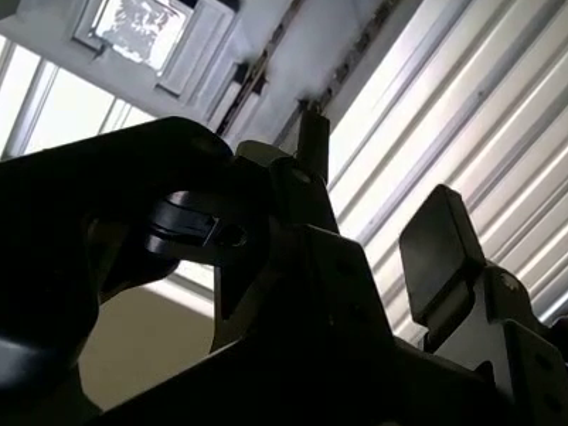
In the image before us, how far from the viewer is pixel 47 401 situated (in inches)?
2.78

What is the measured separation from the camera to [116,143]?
0.343 feet

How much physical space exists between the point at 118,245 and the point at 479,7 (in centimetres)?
23.3

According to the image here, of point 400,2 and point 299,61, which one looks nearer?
point 400,2

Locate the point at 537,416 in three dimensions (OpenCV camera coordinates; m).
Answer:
(0.036, 0.029, 0.076)

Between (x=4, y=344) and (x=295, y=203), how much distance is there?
0.056 meters

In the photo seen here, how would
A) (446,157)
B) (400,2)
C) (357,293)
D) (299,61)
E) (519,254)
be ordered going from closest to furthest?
(357,293) → (400,2) → (299,61) → (446,157) → (519,254)

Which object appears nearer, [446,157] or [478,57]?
[478,57]

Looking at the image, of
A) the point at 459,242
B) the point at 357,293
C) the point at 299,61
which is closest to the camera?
the point at 357,293

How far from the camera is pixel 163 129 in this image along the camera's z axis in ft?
0.373

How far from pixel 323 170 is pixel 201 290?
253 millimetres

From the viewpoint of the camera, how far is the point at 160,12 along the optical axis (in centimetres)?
26.2

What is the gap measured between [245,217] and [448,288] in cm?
5.0

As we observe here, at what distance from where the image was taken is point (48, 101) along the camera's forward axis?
1.010 feet

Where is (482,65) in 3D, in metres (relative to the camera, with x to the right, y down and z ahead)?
(0.103, -0.077, 0.280)

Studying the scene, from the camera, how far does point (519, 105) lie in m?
0.289

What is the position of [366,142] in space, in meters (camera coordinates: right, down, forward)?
(0.046, -0.039, 0.307)

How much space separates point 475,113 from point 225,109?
13.3 cm

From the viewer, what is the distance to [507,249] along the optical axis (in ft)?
1.109

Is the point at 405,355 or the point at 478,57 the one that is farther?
the point at 478,57

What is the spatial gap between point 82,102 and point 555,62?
0.818 feet

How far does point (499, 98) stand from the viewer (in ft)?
0.943

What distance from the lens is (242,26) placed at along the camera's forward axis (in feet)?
0.894
